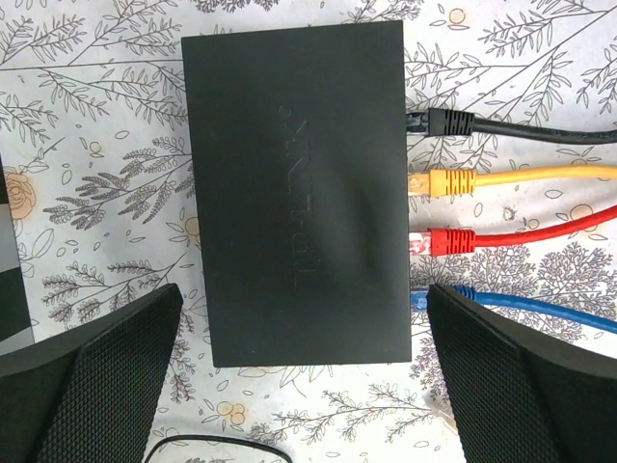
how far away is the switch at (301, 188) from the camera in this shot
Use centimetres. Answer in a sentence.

As far as I can tell, the switch at (301, 188) is 19.2 centimetres from the camera.

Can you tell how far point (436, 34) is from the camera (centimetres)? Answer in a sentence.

The estimated depth of point (436, 34) from the camera is 20.3 centimetres.

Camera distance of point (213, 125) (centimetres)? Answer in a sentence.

Relative to the camera, point (213, 125) sits at a depth of 18.9 centimetres.

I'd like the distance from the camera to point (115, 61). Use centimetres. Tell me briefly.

The scene depth at point (115, 61) is 21.5 centimetres.

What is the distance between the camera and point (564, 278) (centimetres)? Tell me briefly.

The depth of point (564, 278) is 21.7 centimetres.

